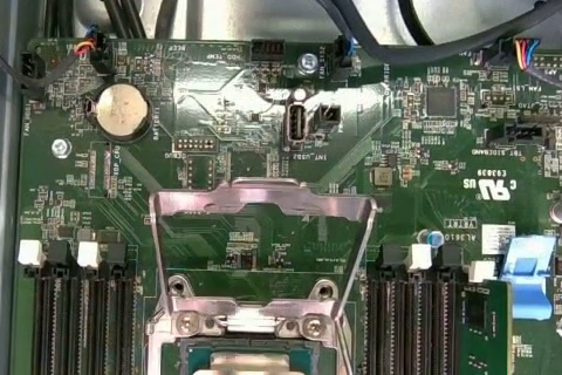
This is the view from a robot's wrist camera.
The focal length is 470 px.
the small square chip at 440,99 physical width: 12 millimetres.
